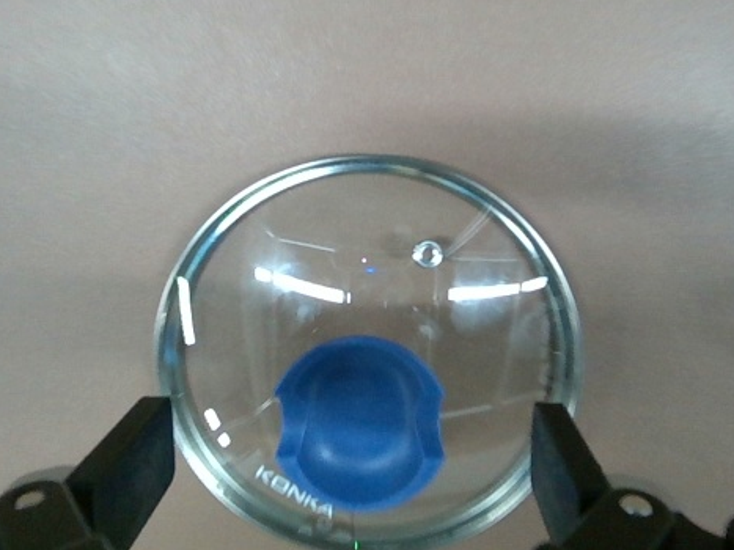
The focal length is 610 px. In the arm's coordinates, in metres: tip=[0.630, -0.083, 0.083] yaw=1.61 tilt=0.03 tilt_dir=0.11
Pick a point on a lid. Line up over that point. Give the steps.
Lid: at (367, 321)
Where the gripper would land: (360, 381)
Error right in the image ≈ 0.000 m
Error up in the image ≈ 0.004 m
Image right, in the arm's axes = (cos(yaw), sin(yaw)) = (cos(1.61), sin(1.61)) = (-0.039, 0.999)
Image up, in the arm's axes = (-sin(yaw), cos(yaw)) = (-0.999, -0.039)
Move = error right × image right + error up × image up = 0.000 × (-0.039, 0.999) + 0.004 × (-0.999, -0.039) = (-0.004, 0.000) m
New position = tip + move = (0.630, -0.083) + (-0.004, 0.000) = (0.626, -0.083) m
Distance to move = √((-0.004)² + 0.000²) = 0.004 m
Lined up before moving (within 0.02 m)? 0.004 < 0.02, so yes
